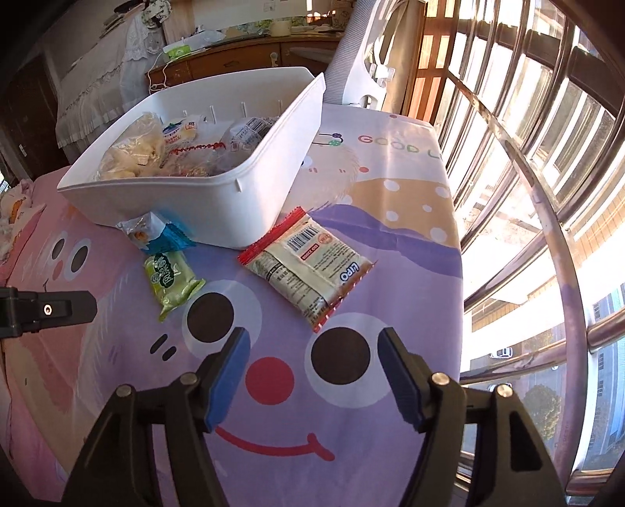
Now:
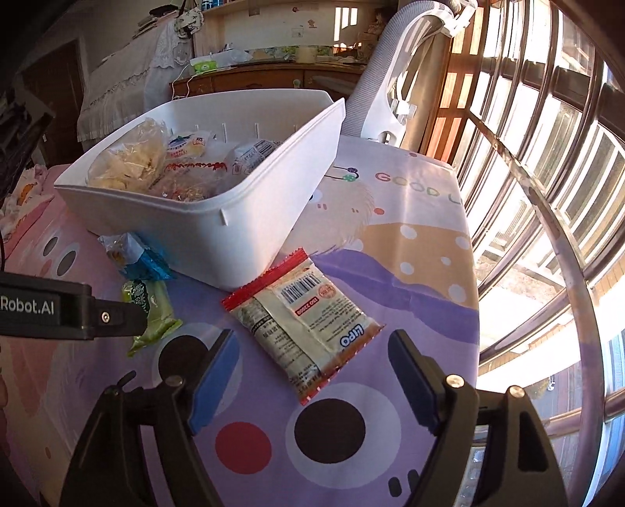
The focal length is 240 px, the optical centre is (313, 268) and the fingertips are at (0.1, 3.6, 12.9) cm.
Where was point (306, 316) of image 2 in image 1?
[310, 260]
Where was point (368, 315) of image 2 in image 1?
[362, 254]
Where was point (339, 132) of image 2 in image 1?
[321, 102]
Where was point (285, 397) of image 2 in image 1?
[300, 330]
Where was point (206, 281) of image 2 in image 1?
[220, 244]
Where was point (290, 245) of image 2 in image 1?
[289, 205]
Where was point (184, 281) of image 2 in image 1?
[201, 248]
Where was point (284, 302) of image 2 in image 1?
[290, 250]
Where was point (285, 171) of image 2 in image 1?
[281, 143]
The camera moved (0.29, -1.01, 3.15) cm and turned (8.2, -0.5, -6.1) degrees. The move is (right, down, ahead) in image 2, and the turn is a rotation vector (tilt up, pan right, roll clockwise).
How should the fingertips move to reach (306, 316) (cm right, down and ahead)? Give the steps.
In image 1: (310, 260)
Lens distortion: small
Corrected for the turn = (310, 260) rotated by (-8.2, 0.5, 6.1) degrees = (311, 294)
Parallax in y = 294 - 316 = -22 px
Pixels from centre = 294 - 268 = 26 px
Depth = (focal length * move down - pixels from centre * move ahead) / parallax = (240 * (-1.01) - 26 * 3.15) / (-22) = (-242.4 - 81.9) / (-22) = -324.3 / (-22) = 14.7 cm
Right of the camera = (x - centre x) * depth / focal length = (306 - 313) * 14.7 / 240 = -0.4 cm
Down from the camera = (y - centre y) * depth / focal length = (316 - 268) * 14.7 / 240 = 2.9 cm
Offset = (right, down, depth) - fingertips = (-0.4, 2.9, 14.7) - (0.1, 3.6, 12.9) = (-0.5, -0.7, 1.8) cm
Between the fingers? no
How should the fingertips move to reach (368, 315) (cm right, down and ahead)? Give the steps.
In image 1: (362, 254)
Lens distortion: too large to triangulate
Estimated depth: about 15.8 cm
Right of the camera: about 3.8 cm
Down from the camera: about 3.2 cm
Offset = (right, down, depth) - fingertips = (3.8, 3.2, 15.8) - (0.1, 3.6, 12.9) = (3.7, -0.4, 2.9) cm
Between the fingers? no
